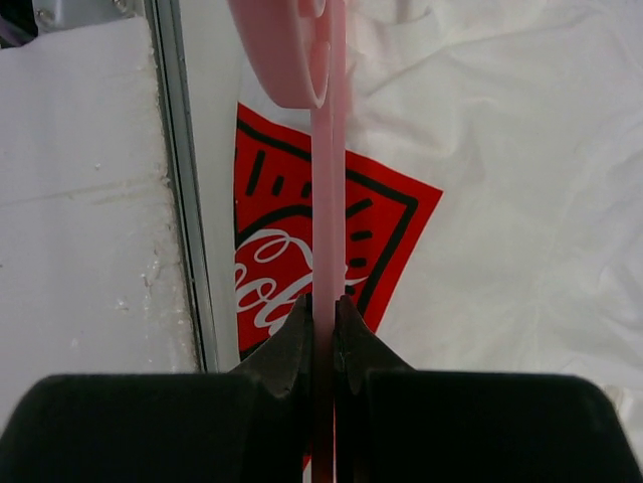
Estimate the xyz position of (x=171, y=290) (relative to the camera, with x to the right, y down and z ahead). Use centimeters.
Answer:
(-11.9, 3.5, 30.3)

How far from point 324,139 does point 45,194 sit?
0.955 feet

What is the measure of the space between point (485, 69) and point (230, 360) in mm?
286

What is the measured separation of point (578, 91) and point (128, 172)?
338 millimetres

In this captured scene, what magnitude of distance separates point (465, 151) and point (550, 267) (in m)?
0.10

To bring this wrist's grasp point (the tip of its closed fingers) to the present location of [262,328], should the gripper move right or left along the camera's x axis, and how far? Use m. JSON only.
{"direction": "left", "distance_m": 0.044}

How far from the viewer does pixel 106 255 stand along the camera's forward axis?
1.004 feet

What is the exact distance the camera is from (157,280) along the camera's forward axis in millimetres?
303

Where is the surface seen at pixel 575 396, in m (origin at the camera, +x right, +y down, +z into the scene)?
(0.021, 0.013, 0.033)

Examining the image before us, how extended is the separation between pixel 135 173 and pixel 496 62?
282mm

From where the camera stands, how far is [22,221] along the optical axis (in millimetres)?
312

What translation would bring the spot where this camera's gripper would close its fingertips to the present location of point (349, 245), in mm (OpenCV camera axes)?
(19, -23, 140)

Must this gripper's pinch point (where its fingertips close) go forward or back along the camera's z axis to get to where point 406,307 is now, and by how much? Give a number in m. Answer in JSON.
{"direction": "forward", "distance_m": 0.141}

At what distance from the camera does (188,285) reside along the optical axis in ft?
0.99

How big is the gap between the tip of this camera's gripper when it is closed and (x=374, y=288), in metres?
0.14

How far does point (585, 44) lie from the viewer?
10.93 inches

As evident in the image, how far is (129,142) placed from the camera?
30.4 centimetres

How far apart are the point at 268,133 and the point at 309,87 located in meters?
0.20

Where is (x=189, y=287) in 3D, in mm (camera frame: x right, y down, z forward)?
(-105, 33, 303)

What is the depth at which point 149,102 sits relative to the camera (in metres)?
0.30

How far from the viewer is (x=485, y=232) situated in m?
0.28

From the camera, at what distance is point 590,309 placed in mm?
278
